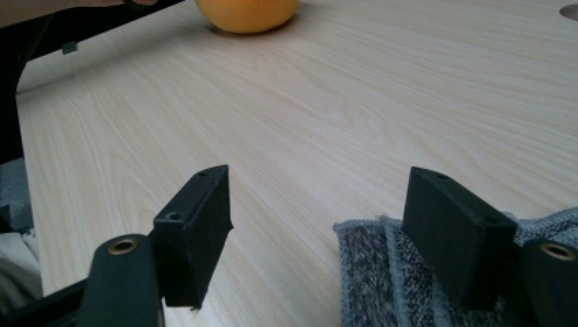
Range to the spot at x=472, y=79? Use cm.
25.4cm

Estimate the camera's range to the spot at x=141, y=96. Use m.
0.328m

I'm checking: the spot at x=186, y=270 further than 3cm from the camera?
yep

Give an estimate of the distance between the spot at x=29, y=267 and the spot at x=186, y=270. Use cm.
34.5cm

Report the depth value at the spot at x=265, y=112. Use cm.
26.9cm

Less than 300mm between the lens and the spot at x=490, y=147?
yep

